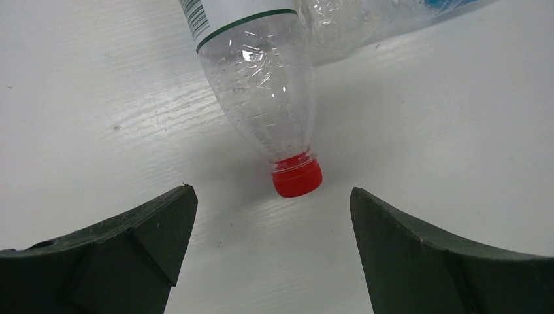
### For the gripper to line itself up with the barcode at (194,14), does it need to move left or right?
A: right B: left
B

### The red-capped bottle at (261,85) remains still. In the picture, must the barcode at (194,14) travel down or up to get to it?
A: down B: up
A

